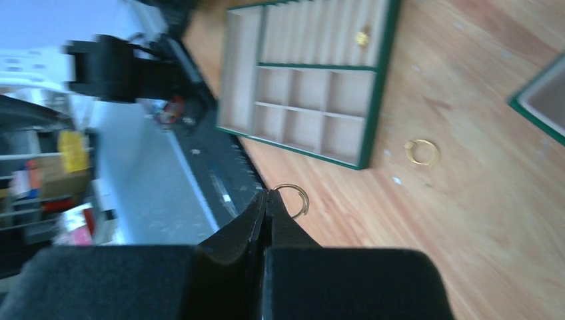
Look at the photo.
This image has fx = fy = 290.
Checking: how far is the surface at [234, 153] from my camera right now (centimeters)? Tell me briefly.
The surface at [234, 153] sits 41 cm from the camera.

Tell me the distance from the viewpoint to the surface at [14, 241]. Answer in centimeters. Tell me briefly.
The depth of the surface at [14, 241] is 359 cm.

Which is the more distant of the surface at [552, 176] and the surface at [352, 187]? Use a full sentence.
Between the surface at [552, 176] and the surface at [352, 187], the more distant from the lens is the surface at [352, 187].

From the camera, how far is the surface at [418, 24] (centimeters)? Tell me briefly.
The surface at [418, 24] is at a depth of 23 cm.

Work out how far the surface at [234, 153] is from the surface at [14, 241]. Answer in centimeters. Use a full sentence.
Measured in 3D, the distance from the surface at [234, 153] to the surface at [14, 241] is 469 cm.

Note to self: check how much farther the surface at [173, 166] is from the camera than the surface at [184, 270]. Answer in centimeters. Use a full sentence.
Depth-wise, the surface at [173, 166] exceeds the surface at [184, 270] by 49 cm.

